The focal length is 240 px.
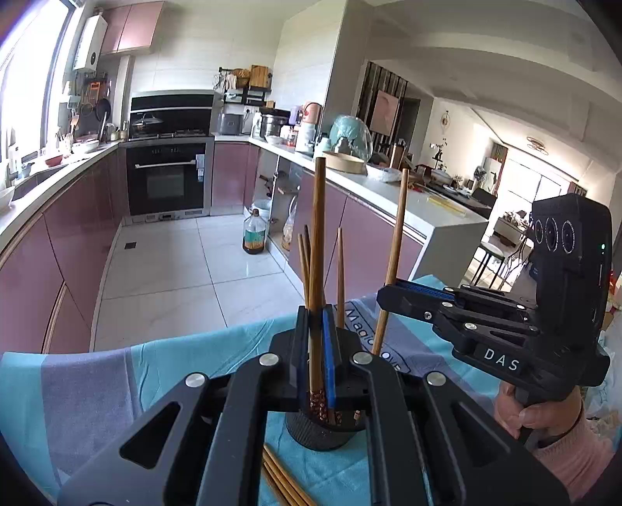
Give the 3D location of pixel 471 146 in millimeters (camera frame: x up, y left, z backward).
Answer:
(2449, -3731, -4324)

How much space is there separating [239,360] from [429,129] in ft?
15.56

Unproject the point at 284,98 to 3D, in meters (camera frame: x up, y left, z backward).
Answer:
(1.465, 0.270, -1.956)

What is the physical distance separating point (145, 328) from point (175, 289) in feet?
1.14

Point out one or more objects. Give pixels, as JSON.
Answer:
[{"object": "black mesh holder", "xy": [317, 436]}]

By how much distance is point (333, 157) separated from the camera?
3.416 feet

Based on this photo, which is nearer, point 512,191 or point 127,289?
point 127,289

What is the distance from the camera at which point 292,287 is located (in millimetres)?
1544

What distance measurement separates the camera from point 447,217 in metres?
0.78

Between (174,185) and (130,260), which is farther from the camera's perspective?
(174,185)

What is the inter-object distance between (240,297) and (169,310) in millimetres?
439

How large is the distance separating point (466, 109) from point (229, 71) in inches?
181.92

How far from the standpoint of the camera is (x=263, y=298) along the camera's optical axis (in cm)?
140.2

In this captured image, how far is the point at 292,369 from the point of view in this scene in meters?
0.08

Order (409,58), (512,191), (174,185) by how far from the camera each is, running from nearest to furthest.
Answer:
(174,185) < (409,58) < (512,191)

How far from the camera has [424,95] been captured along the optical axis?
10.832 feet

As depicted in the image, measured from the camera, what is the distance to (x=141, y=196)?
170.6cm

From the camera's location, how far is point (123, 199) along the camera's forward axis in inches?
62.41
